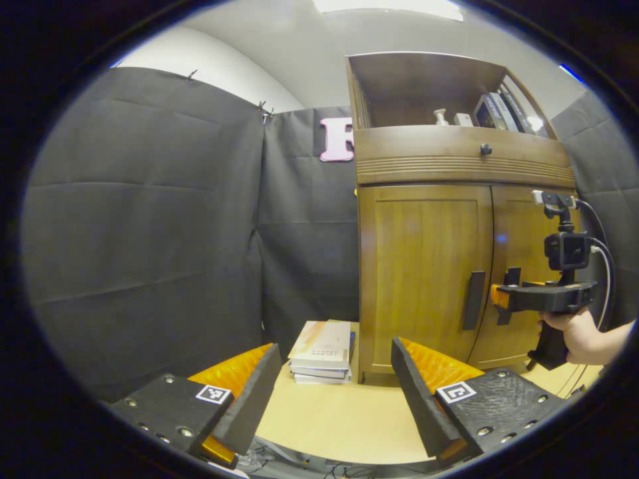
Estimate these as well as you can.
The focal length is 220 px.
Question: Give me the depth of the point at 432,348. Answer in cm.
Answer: 40.2 cm

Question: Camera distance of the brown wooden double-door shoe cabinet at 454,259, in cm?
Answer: 37.9 cm

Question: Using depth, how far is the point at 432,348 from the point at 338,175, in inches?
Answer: 37.7 in

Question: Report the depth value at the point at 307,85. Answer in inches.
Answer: 73.4 in

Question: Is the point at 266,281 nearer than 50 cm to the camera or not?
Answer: no

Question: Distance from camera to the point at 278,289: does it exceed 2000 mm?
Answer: no

